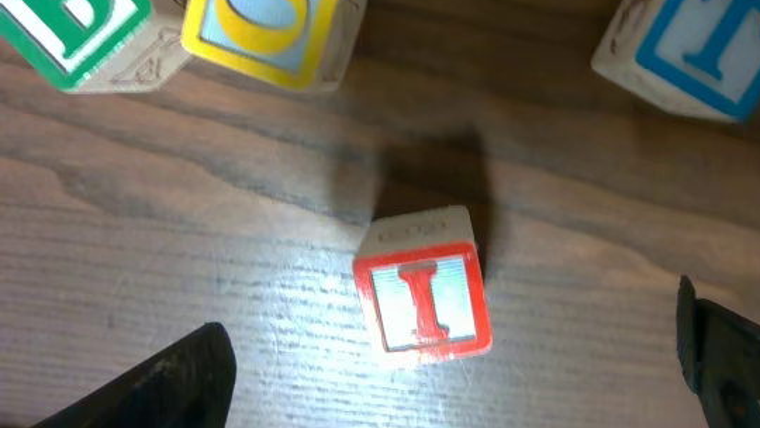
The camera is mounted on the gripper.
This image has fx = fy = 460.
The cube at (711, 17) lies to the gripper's right.
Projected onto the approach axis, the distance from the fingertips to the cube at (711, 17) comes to 3.3cm.
